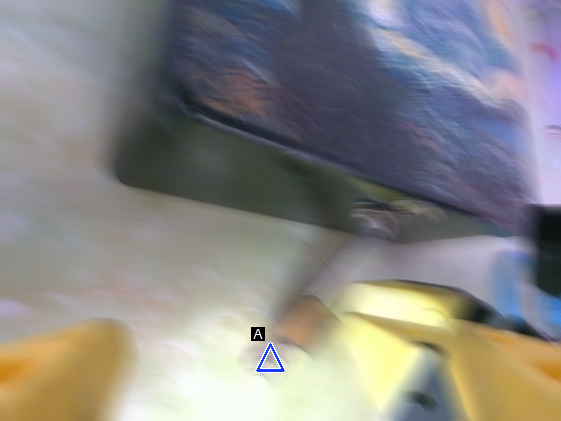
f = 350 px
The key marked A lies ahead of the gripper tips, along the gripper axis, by 2 inches.
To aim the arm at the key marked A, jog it 0 inches to the left and 3 inches down.
